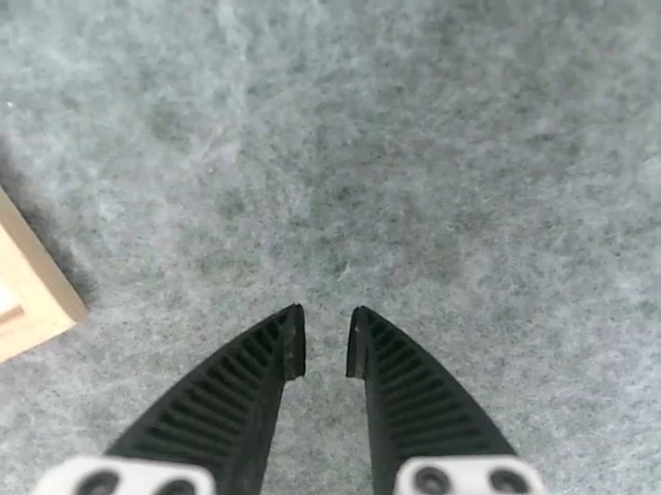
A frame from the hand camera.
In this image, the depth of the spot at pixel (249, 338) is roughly 4.4 in.
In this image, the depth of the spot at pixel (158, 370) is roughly 5.8 in.
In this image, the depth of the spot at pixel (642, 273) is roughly 5.5 in.
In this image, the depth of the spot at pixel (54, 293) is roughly 5.1 in.
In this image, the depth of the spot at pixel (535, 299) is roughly 5.5 in.
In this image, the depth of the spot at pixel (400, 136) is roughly 5.0 in.
